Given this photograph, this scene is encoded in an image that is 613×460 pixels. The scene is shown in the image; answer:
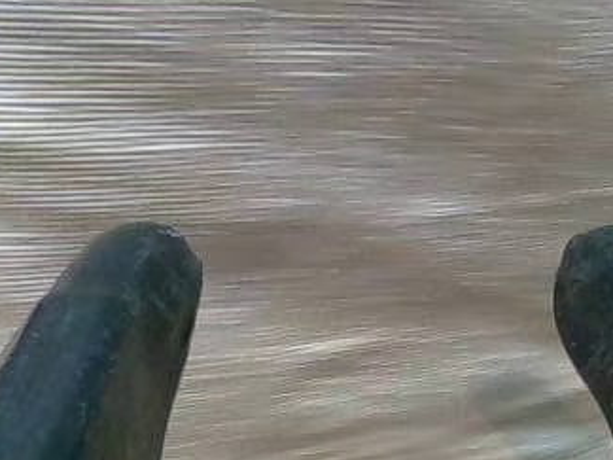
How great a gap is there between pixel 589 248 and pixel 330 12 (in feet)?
0.269

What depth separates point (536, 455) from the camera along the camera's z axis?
26.6 cm

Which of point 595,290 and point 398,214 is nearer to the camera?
point 595,290

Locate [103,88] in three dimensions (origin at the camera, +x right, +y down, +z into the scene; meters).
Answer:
(-0.042, -0.029, 0.156)

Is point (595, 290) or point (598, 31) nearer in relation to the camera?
point (595, 290)

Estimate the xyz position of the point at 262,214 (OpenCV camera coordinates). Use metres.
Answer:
(-0.010, -0.004, 0.179)

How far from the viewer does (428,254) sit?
0.647 feet

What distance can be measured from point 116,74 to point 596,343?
10.7cm

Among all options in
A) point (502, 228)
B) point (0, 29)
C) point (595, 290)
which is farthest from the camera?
point (502, 228)

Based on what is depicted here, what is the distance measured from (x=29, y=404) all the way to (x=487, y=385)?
19.5 centimetres

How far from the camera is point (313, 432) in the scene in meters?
0.230

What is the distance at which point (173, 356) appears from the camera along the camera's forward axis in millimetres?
90

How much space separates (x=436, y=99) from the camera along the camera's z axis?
0.169 meters

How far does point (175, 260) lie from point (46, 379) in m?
0.030

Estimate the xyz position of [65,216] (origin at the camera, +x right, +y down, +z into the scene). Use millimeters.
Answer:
(-54, -3, 173)

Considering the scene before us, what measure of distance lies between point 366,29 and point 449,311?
0.089m

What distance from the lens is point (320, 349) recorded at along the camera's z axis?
0.688ft

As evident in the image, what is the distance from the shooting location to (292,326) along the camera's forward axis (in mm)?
202

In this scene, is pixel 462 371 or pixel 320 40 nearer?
pixel 320 40

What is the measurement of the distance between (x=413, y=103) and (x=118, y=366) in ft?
0.376

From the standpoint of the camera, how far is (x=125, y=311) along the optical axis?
74 millimetres

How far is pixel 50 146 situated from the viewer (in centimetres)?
16.3

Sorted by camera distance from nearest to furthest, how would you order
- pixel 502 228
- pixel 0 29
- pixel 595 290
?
pixel 595 290
pixel 0 29
pixel 502 228
